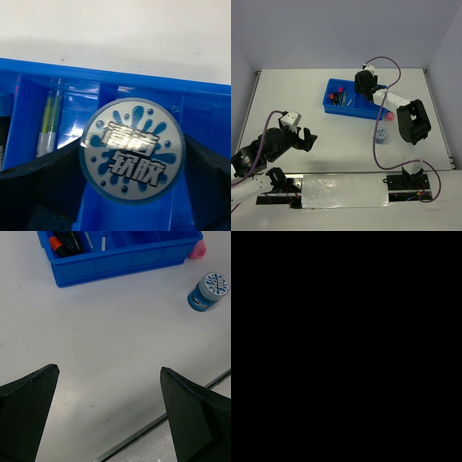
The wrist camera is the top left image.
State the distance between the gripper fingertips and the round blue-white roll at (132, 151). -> approx. 0.040 meters
